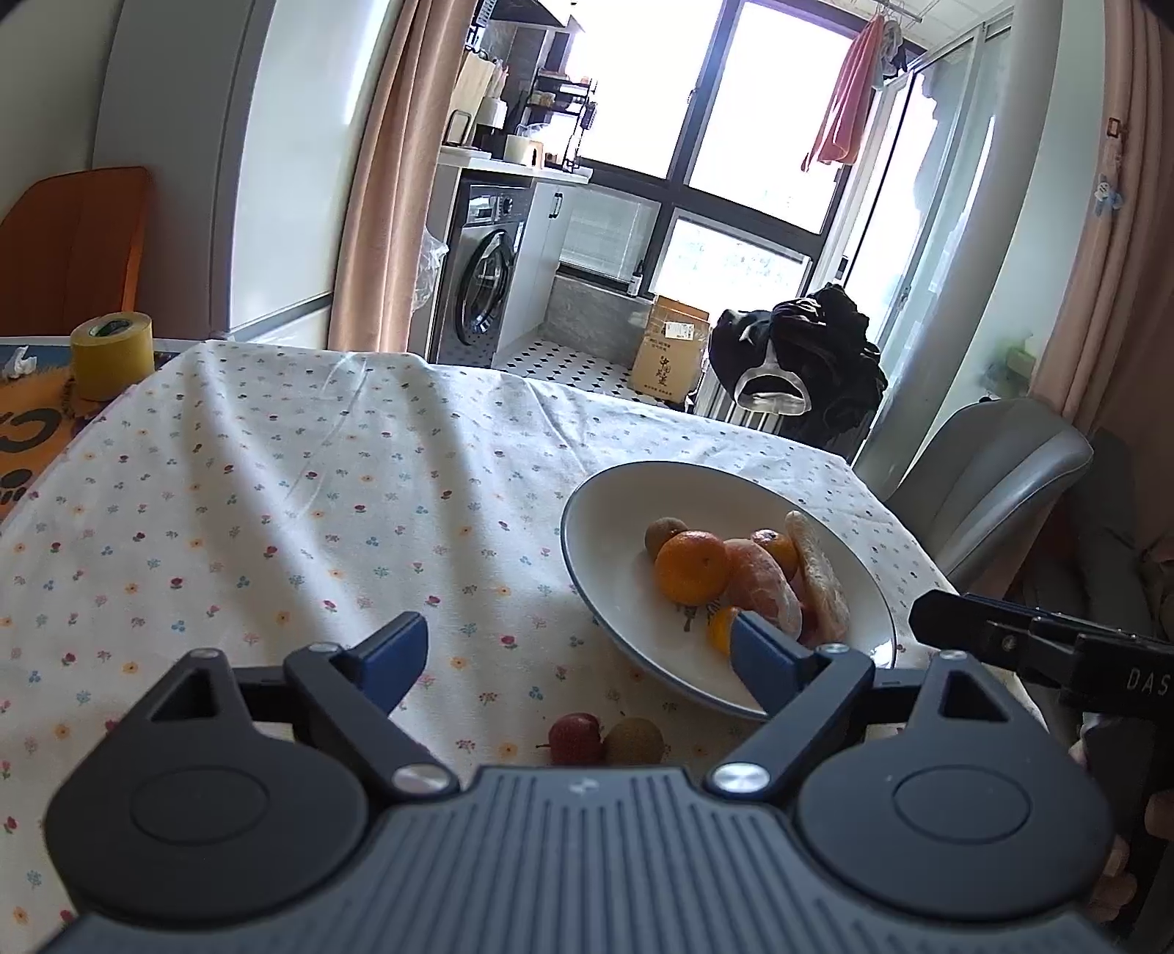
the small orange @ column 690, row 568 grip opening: 4.3cm.
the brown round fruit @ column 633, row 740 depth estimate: 20.7cm.
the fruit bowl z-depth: 33.3cm.
